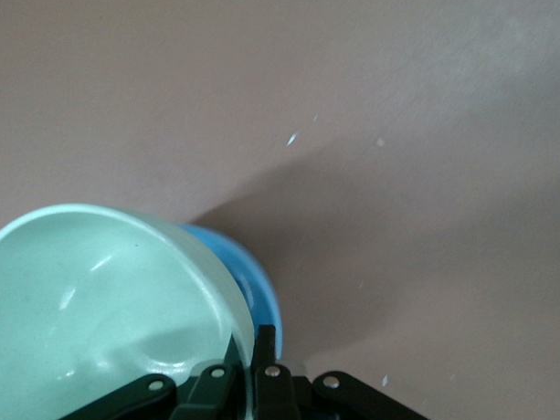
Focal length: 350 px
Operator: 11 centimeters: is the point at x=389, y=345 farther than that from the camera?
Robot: yes
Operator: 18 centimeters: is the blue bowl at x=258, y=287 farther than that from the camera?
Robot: yes
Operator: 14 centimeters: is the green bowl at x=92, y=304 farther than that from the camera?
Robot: yes
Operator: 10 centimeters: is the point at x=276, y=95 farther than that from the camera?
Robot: yes
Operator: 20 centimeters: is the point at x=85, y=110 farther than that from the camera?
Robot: yes
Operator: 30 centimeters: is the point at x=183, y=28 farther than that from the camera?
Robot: no
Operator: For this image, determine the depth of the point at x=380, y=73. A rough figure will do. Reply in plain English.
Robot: It's 23 centimeters away.
